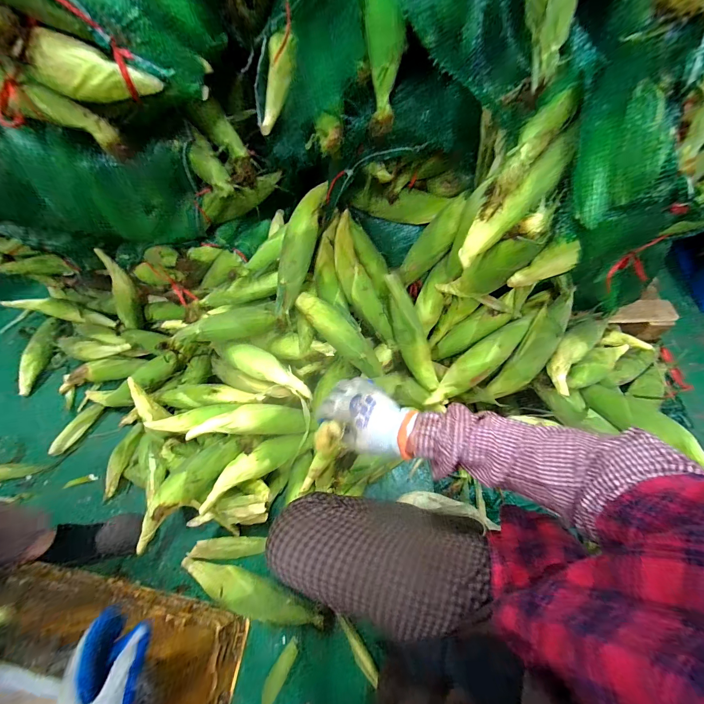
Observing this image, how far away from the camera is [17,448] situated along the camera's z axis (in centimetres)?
97.4

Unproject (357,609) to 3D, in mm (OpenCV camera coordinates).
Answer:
(8, 352, 418)

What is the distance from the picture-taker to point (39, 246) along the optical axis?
38.56 inches

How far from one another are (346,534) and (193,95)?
787 mm

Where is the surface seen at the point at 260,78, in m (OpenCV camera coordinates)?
(-0.181, -0.537, 0.600)

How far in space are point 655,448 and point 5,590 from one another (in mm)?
1081

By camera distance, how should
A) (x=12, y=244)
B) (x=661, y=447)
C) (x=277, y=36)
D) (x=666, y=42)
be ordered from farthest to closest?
(x=12, y=244)
(x=277, y=36)
(x=666, y=42)
(x=661, y=447)

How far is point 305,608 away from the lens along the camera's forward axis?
2.182 feet

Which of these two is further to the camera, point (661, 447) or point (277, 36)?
point (277, 36)

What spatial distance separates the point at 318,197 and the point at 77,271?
0.961 metres

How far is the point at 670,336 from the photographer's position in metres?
1.041

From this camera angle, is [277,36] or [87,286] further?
[87,286]

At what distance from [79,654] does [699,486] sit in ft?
1.954

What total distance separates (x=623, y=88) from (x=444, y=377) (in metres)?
0.550

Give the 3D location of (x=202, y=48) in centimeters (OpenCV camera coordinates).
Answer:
(-26.3, -53.3, 53.7)

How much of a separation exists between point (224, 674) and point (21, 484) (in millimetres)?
874

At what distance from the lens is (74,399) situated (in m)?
1.029

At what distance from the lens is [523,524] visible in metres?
0.459

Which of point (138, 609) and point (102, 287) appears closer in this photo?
point (138, 609)

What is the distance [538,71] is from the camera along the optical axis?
0.382 meters

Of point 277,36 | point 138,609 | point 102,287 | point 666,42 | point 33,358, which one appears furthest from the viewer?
point 102,287

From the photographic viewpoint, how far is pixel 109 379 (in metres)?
1.061

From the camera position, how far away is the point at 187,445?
796 millimetres
